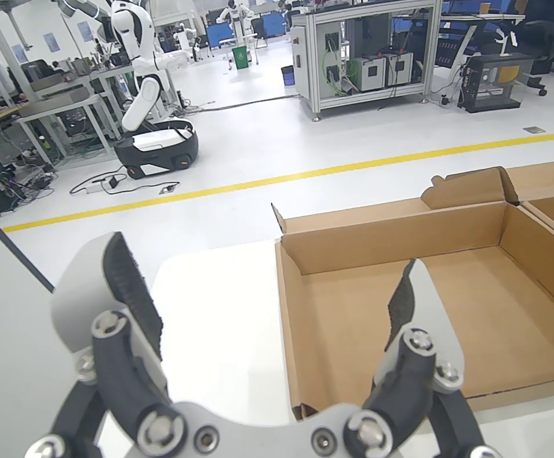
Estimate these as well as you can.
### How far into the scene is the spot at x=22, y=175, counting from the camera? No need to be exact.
3.0 m

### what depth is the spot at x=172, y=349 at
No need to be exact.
0.3 m

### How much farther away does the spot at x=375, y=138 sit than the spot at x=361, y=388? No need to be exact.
2.1 m

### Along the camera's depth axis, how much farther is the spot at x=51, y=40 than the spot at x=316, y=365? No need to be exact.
3.3 m

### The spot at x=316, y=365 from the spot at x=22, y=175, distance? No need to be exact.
4.2 m

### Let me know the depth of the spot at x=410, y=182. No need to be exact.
1.8 m

